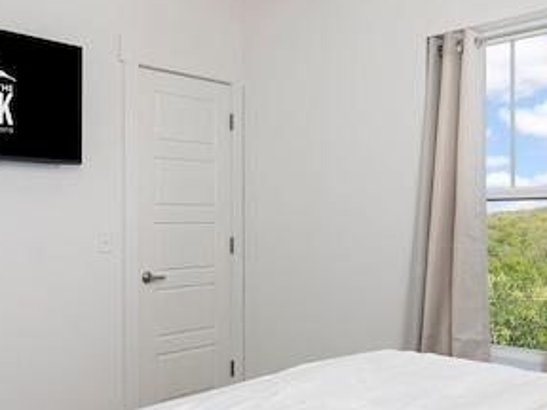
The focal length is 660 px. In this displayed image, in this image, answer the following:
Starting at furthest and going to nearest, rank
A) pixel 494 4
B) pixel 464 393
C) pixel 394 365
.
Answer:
pixel 494 4
pixel 394 365
pixel 464 393

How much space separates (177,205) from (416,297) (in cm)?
133

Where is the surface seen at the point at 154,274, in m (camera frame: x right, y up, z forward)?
(-0.65, -0.38, 3.49)

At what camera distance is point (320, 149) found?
3.63m

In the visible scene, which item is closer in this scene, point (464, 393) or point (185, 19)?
point (464, 393)

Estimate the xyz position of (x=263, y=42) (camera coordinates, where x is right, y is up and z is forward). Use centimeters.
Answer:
(-8, 96, 393)

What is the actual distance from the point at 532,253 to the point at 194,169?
1.74 metres

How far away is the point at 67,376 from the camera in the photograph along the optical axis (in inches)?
119

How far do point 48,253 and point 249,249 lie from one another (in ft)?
4.40

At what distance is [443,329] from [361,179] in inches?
32.8

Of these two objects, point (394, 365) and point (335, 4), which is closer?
point (394, 365)

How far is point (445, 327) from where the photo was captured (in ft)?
10.3

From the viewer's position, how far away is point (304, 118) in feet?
12.2

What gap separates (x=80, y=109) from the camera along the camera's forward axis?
3069 millimetres

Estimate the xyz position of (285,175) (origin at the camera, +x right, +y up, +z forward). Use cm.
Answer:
(6, 17, 378)

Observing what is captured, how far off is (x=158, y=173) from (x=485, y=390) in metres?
2.21

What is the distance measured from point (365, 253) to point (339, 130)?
2.18 ft

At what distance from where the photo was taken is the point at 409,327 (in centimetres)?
328

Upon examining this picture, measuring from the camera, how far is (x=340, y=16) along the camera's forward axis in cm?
358

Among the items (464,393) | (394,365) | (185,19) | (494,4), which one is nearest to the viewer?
(464,393)

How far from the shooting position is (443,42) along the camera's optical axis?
10.6ft

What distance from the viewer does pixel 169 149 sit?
3598 millimetres
